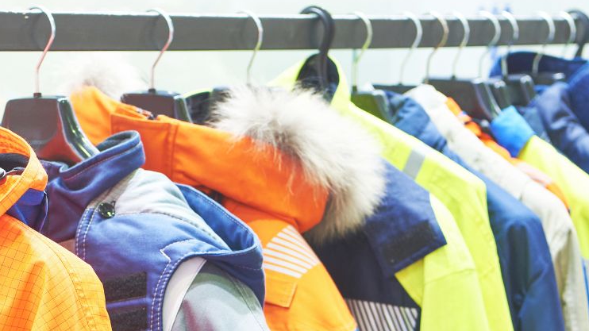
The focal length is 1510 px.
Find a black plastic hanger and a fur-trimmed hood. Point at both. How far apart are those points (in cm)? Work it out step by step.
Black plastic hanger: pixel (48, 118), depth ≈ 145.4 cm
Fur-trimmed hood: pixel (286, 142), depth ≈ 148.6 cm
Gap in the image plane ≈ 23.3 cm
Depth gap = 148.6 − 145.4 = 3.2 cm
Total distance = √(gap in the image plane² + depth gap²) = √(23.3² + 3.2²) = 23.5 cm
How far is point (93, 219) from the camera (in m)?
1.35
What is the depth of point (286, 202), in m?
1.50
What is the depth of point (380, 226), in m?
1.56
